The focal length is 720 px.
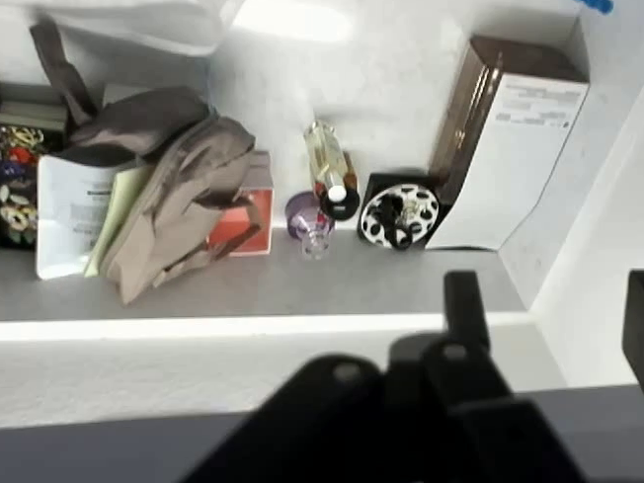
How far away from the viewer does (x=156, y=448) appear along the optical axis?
0.335 meters

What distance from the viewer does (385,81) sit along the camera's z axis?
2.678 ft

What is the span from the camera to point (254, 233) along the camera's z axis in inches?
32.79

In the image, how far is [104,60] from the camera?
2.436 ft

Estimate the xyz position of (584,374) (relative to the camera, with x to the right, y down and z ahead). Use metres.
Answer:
(0.302, 0.154, 0.805)

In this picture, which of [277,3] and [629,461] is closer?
[629,461]

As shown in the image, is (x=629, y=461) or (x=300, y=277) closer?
(x=629, y=461)

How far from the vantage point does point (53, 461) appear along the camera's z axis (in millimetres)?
323

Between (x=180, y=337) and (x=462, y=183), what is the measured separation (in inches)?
14.15

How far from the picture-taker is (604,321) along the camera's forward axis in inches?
30.25

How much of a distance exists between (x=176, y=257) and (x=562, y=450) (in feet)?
2.267

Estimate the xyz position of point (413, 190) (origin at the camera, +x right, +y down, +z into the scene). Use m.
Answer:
(0.114, -0.064, 0.893)

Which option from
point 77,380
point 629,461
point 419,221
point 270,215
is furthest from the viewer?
point 419,221

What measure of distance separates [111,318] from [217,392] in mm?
131

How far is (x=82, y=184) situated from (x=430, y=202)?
0.402 m

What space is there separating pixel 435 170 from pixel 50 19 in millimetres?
445

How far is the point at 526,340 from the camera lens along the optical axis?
895 millimetres

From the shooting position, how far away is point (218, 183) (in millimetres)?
703

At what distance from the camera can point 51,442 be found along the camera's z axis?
330 mm

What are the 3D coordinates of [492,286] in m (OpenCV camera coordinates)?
(0.223, 0.060, 0.929)

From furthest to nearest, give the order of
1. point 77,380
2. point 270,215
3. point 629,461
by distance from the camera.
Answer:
point 270,215
point 77,380
point 629,461

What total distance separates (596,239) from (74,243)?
55.1 centimetres
